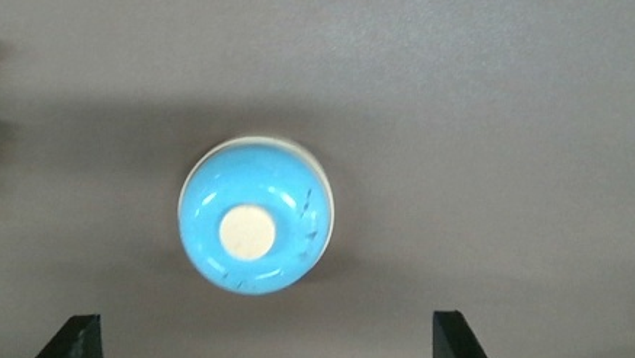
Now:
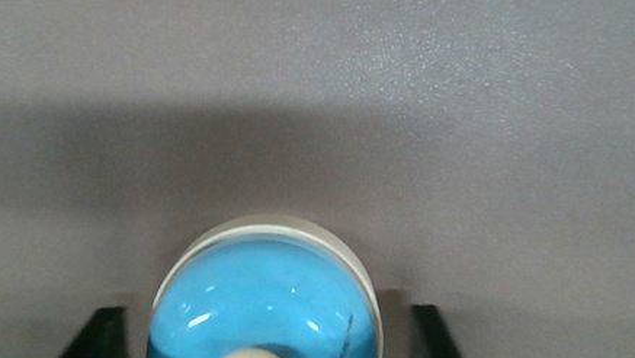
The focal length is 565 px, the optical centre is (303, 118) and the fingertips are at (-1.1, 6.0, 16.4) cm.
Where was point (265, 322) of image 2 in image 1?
[255, 190]
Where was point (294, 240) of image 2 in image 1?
[275, 146]
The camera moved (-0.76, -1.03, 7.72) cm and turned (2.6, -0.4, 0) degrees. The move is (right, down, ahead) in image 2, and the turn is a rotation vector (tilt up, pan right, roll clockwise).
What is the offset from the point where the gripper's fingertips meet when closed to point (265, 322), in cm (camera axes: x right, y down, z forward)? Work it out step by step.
Match in image 1: (255, 190)
Lens distortion: small
Corrected for the turn = (255, 190) rotated by (-2.6, 0.4, 0) degrees = (259, 216)
Shift in y = 216 − 322 = -106 px
Pixels from centre = 216 − 118 = 98 px
Depth = (focal length × move down − pixels from centre × move ahead) ÷ shift = (565 × (-1.03) − 98 × 7.72) ÷ (-106) = (-581.95 − 756.56) ÷ (-106) = -1338.51 ÷ (-106) = 12.6 cm
Right of the camera = (x − centre x) × depth ÷ focal length = (265 − 303) × 12.6 ÷ 565 = -0.8 cm
Down from the camera = (y − centre y) × depth ÷ focal length = (322 − 118) × 12.6 ÷ 565 = 4.5 cm
From the fingertips = (right, down, depth) − fingertips = (-0.8, 4.5, 12.6) − (-1.1, 6.0, 16.4) = (0.3, -1.5, -3.8) cm
If I closed now, would that point be between the fingertips? no
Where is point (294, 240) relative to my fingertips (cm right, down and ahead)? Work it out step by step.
Match in image 1: (275, 146)
Lens distortion: small
Corrected for the turn = (275, 146) rotated by (-2.6, 0.4, 0) degrees = (279, 172)
Shift in y = 172 − 240 = -68 px
Pixels from centre = 172 − 118 = 54 px
Depth = (focal length × move down − pixels from centre × move ahead) ÷ shift = (565 × (-1.03) − 54 × 7.72) ÷ (-68) = (-581.95 − 416.88) ÷ (-68) = -998.83 ÷ (-68) = 14.7 cm
Right of the camera = (x − centre x) × depth ÷ focal length = (294 − 303) × 14.7 ÷ 565 = -0.2 cm
Down from the camera = (y − centre y) × depth ÷ focal length = (240 − 118) × 14.7 ÷ 565 = 3.2 cm
From the fingertips = (right, down, depth) − fingertips = (-0.2, 3.2, 14.7) − (-1.1, 6.0, 16.4) = (0.9, -2.8, -1.7) cm
If I closed now, would that point be between the fingertips? no
